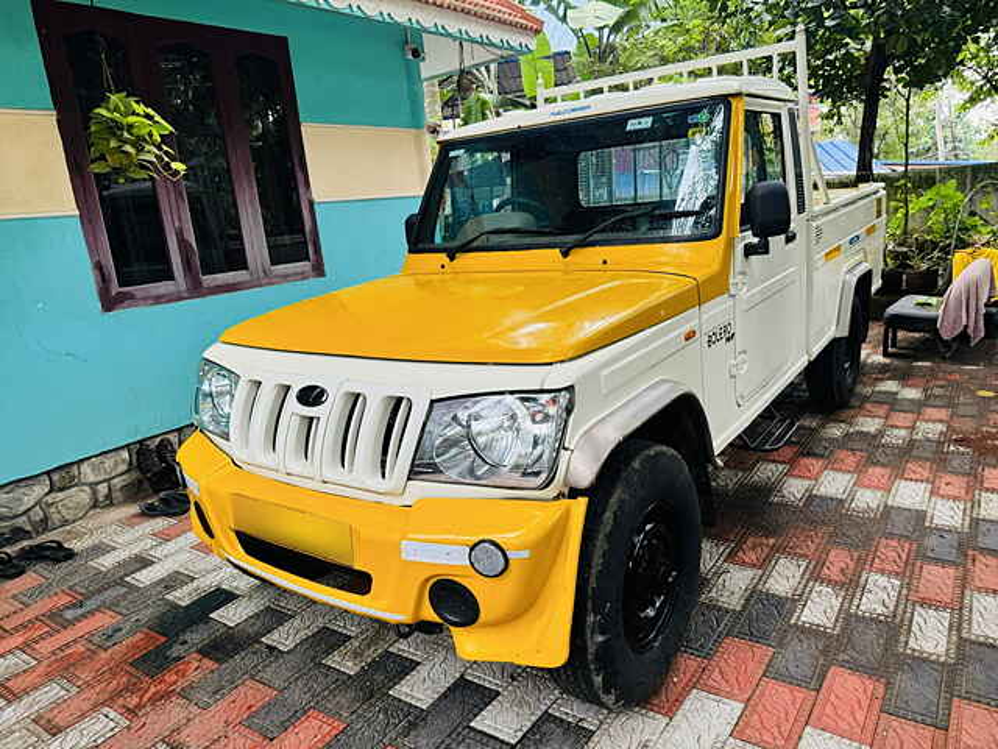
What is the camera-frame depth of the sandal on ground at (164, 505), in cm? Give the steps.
Opposite edges: (140, 507), (189, 501)
Physical size across the line of sight ≈ 30.9 cm
Size in pixels = sqrt((189 - 140)^2 + (507 - 501)^2) = 49 px
Focal length ≈ 700 px
Depth = focal length * physical size / size in pixels = 700 * 30.9 / 49 = 441.4 cm
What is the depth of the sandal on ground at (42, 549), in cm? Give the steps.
Opposite edges: (18, 549), (76, 553)
Physical size across the line of sight ≈ 31.7 cm
Size in pixels = sqrt((76 - 18)^2 + (553 - 549)^2) = 58 px
Depth = focal length * physical size / size in pixels = 700 * 31.7 / 58 = 382.6 cm
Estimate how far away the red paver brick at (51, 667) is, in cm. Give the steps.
Opposite edges: (4, 690), (85, 649)
Physical size across the line of sight ≈ 36.6 cm
Size in pixels = sqrt((85 - 4)^2 + (690 - 649)^2) = 91 px
Depth = focal length * physical size / size in pixels = 700 * 36.6 / 91 = 281.5 cm
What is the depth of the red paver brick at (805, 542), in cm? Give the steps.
Opposite edges: (785, 536), (828, 536)
Physical size across the line of sight ≈ 20.1 cm
Size in pixels = 828 - 785 = 43 px
Depth = focal length * physical size / size in pixels = 700 * 20.1 / 43 = 327.2 cm
